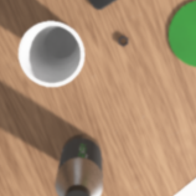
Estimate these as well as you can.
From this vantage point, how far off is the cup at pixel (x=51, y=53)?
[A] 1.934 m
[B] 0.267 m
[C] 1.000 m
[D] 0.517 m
D

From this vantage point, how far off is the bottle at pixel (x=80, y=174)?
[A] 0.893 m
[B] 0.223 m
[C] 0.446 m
C

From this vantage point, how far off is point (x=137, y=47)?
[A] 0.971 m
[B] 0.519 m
B

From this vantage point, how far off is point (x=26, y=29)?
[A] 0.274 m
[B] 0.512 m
B

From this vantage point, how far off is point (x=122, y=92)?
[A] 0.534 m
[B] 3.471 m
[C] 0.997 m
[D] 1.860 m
A

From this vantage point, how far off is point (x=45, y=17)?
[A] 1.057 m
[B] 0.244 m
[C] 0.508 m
C

